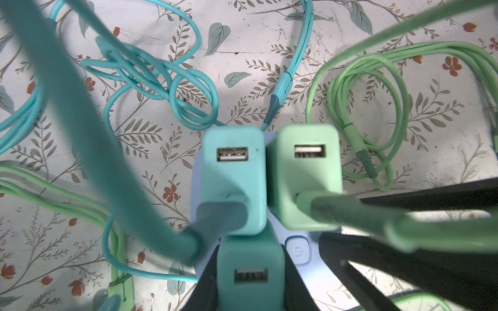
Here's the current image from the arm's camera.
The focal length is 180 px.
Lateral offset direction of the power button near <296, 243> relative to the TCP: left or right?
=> Going by the photo, right.
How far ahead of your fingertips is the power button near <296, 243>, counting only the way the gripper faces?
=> 0.4 in from the fingertips.
